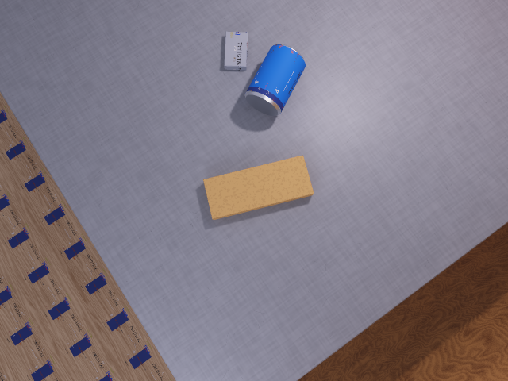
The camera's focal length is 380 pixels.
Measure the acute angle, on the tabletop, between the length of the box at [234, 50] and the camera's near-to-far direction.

2 degrees

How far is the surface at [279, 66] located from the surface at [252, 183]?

21.2 centimeters

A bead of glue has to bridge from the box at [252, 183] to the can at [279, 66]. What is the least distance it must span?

8.4 centimeters

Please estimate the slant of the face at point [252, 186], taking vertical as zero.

90 degrees

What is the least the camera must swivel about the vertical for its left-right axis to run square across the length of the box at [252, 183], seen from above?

75 degrees

